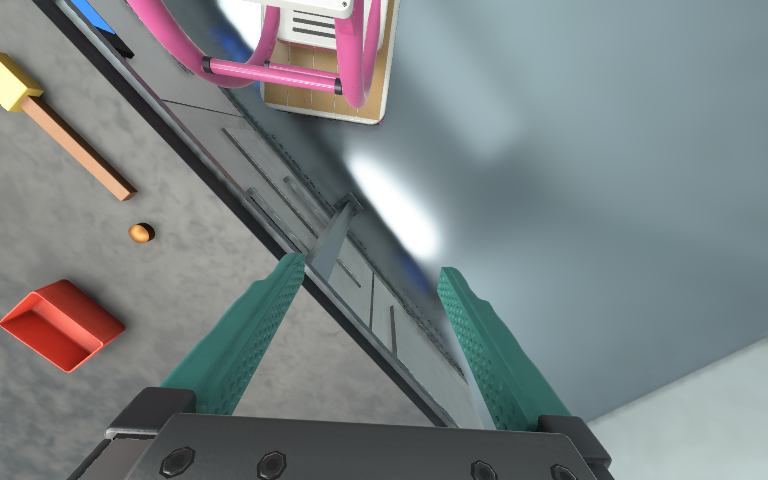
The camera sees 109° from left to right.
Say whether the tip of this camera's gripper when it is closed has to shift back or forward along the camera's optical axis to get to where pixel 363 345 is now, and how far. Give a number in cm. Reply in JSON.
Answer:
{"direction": "forward", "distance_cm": 45.9}

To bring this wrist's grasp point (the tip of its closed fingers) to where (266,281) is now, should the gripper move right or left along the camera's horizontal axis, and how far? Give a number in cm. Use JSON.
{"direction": "left", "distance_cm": 4.6}

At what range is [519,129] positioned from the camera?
4.308 feet

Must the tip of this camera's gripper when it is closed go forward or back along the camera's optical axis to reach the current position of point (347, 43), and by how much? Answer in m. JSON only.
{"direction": "forward", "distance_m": 0.297}

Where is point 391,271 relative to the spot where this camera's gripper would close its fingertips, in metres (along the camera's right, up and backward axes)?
(0.049, -0.156, -1.376)

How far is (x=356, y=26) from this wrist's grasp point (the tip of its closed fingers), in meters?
0.455

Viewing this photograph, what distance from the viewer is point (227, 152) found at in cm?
87.4

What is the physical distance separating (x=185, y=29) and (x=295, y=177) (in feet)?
2.425

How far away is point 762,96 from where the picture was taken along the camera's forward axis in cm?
128.0

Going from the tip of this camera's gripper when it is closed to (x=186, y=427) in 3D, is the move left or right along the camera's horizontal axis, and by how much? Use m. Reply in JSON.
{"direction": "left", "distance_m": 0.030}

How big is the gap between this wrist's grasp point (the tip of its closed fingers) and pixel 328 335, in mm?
487

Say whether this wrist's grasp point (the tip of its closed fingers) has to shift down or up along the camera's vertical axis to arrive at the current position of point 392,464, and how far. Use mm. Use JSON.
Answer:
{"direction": "down", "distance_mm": 20}

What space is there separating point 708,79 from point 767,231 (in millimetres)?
941

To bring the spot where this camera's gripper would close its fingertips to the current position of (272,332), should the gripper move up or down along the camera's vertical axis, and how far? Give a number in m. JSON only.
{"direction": "down", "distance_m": 0.018}

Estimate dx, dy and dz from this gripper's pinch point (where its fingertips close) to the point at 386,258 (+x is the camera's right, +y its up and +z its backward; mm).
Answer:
(20, -82, -1350)

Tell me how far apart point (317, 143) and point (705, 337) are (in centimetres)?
257.9

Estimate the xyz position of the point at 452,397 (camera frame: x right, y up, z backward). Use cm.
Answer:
(31.5, -72.5, -127.1)

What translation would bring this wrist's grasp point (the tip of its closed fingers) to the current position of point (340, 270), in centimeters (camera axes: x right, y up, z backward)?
(-16.8, -10.3, -94.4)

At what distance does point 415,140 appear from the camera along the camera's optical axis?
132.3cm

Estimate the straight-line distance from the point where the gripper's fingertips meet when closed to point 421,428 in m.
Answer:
0.113
